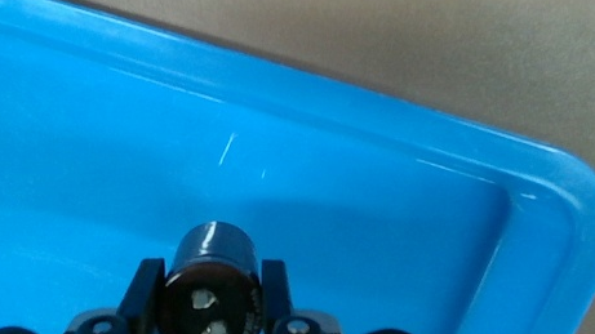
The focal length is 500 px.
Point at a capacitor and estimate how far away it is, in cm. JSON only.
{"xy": [211, 295], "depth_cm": 13.8}
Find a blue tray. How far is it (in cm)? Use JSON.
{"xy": [27, 143], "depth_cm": 22.1}
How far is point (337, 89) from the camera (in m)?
0.173
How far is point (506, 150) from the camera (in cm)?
17.3
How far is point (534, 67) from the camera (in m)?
0.197
